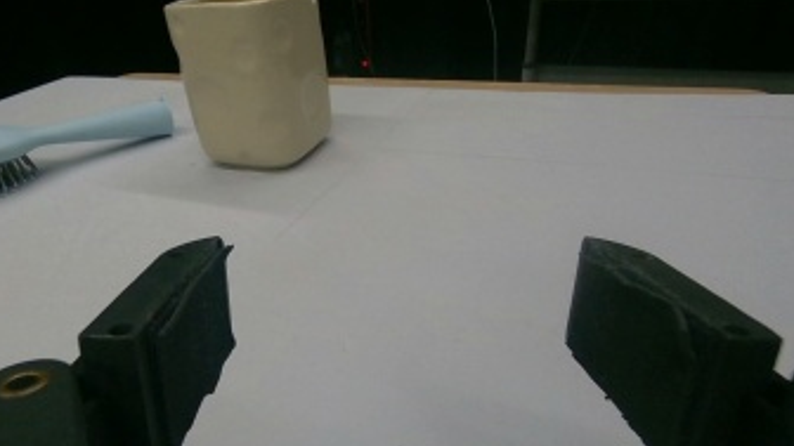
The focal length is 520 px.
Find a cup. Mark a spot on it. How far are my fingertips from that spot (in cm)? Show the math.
Where the fingertips would meet: pixel (399, 287), depth ≈ 11.2 cm
Cup: pixel (242, 27), depth ≈ 29.9 cm
Forward = object depth - fingertip depth = 29.9 - 11.2 = 18.7 cm
Right of the fingertips ≈ -7.7 cm
Down from the fingertips ≈ -14.1 cm
Straight-line distance = √(forward² + right² + down²) = √(18.7² + (-7.7)² + (-14.1)²) = 24.7 cm
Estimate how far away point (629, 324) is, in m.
0.080
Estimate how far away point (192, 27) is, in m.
0.311
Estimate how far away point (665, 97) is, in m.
0.411
